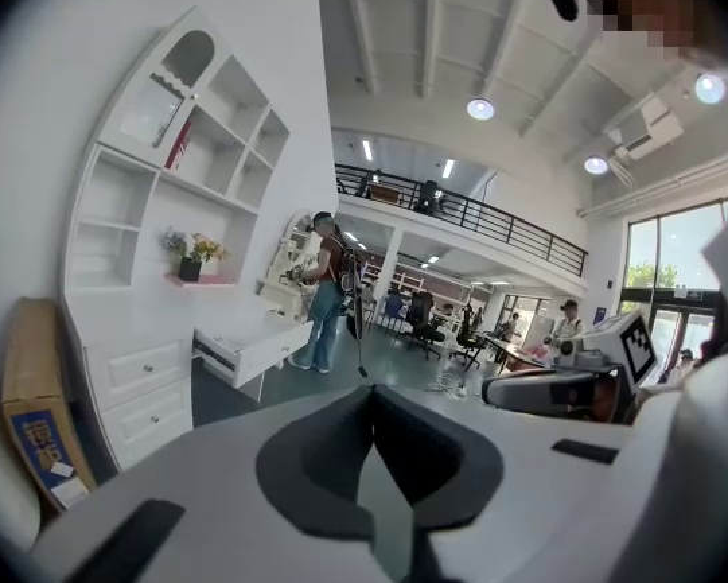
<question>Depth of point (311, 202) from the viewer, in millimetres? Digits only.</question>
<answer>2275</answer>
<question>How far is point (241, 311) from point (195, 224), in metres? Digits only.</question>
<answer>0.671</answer>
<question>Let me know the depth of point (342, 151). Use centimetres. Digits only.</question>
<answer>518.6</answer>
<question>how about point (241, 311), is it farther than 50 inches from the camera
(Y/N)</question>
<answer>N.</answer>
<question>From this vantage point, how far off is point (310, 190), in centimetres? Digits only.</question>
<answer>214.3</answer>
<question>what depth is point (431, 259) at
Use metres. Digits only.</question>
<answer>5.771</answer>
